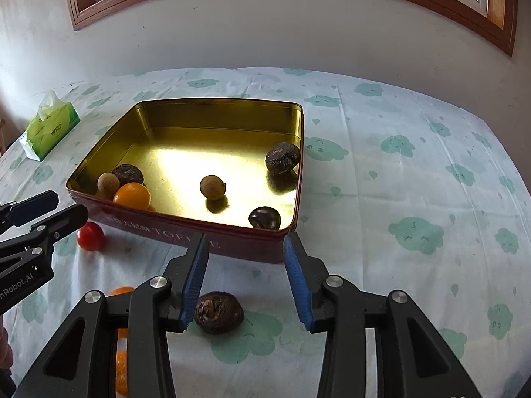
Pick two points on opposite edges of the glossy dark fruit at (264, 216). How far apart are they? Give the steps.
Physical span ≈ 2.7 cm
Opposite edges: (249, 215), (281, 219)
Span in pixels = sqrt((281 - 249)^2 + (219 - 215)^2) = 32 px
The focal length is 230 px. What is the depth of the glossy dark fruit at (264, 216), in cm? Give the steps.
Depth = focal length * physical span / span in pixels = 230 * 2.7 / 32 = 19.4 cm
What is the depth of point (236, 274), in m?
0.175
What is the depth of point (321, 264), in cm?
8.7
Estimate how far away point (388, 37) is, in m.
0.410
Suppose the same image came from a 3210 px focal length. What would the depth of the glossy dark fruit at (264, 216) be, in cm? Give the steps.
Depth = focal length * physical span / span in pixels = 3210 * 2.7 / 32 = 270.8 cm
